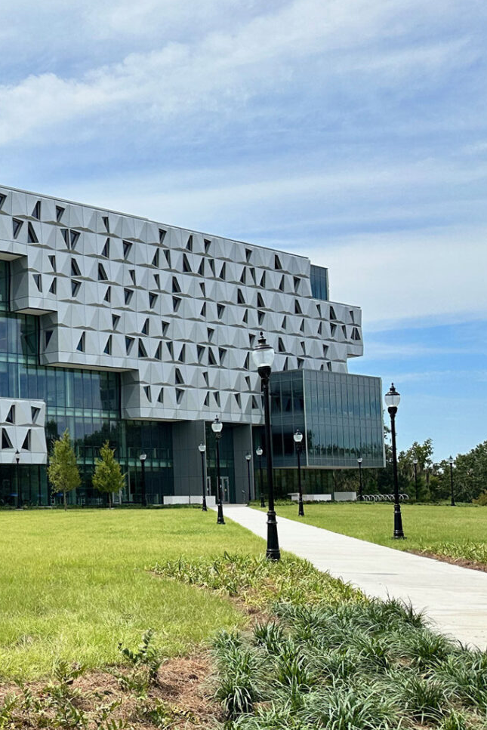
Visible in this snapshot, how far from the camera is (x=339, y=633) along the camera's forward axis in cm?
868

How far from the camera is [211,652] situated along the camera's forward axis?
832cm

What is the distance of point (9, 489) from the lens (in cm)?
7035

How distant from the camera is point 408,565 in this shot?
59.1 ft

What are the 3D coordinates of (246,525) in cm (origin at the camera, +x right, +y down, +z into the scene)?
(13, 685, 3615)

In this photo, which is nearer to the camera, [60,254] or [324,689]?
[324,689]

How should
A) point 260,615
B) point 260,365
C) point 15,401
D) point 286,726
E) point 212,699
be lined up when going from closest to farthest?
point 286,726
point 212,699
point 260,615
point 260,365
point 15,401

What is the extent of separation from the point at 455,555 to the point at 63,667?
14.3m

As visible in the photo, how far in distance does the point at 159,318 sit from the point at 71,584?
66.5 meters

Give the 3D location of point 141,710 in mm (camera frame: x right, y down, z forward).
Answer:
(-808, 2742, 6697)

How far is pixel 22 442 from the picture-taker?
229 feet

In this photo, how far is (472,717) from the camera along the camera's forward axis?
6358 mm

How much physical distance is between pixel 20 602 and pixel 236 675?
5.49 meters

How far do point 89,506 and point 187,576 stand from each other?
204 feet

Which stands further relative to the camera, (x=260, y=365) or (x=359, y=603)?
(x=260, y=365)

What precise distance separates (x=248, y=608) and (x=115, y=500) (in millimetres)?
68537

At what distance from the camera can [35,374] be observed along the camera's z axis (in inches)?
2891

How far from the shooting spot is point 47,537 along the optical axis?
27548mm

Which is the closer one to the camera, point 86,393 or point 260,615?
point 260,615

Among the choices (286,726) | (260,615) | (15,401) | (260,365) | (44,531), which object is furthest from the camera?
(15,401)

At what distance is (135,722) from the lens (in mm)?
6556

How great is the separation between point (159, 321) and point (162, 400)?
24.3ft

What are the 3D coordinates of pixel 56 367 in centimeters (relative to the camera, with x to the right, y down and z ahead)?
(-1663, 20, 7500)
